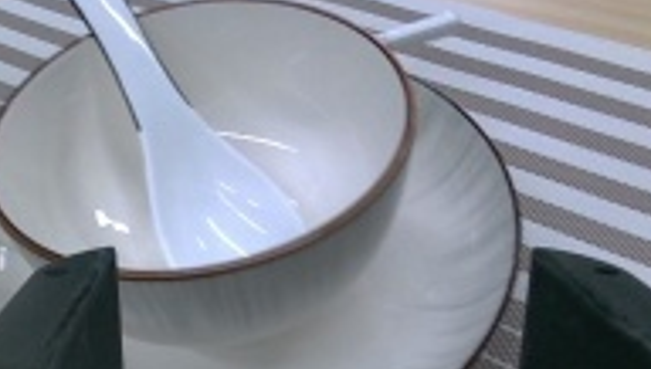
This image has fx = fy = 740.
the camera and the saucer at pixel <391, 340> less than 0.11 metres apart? No
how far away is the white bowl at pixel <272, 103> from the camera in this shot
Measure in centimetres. It's roughly 24.4 centimetres from the lens.
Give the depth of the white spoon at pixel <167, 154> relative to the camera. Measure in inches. 8.8 inches, roughly.
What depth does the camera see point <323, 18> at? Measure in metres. I'd estimate 0.227 metres.
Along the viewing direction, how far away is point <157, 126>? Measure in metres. It's about 0.225 metres away.
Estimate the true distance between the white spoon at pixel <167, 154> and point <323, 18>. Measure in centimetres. Close to 6.2 centimetres.
